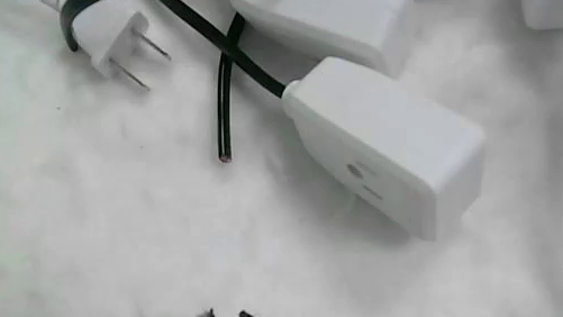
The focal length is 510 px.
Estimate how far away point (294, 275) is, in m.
0.14
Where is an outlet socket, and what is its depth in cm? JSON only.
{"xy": [386, 146], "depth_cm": 11.6}
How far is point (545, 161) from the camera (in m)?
0.13
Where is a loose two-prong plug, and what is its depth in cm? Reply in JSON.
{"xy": [116, 45], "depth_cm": 16.5}
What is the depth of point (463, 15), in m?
0.14
